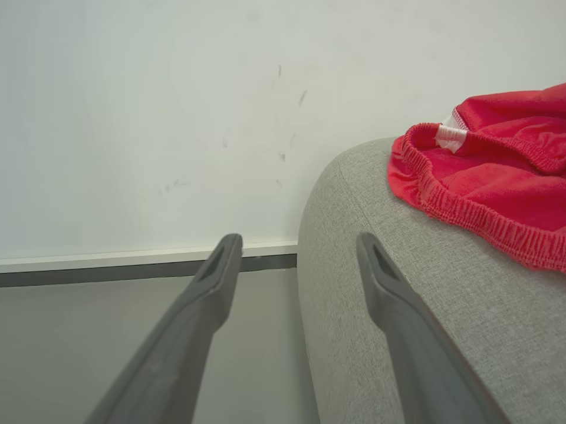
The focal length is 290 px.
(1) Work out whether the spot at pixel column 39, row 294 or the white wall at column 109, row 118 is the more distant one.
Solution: It's the spot at pixel column 39, row 294.
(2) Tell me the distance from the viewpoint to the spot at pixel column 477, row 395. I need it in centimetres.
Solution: It's about 4.9 centimetres away.
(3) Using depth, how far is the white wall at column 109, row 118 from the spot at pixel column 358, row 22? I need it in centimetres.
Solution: I get 37.0 centimetres.
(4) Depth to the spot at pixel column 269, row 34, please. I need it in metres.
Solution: That's 0.392 metres.
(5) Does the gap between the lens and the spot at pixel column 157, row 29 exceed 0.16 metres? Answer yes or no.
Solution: yes
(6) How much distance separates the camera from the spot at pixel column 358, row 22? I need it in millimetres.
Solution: The depth is 387 millimetres.
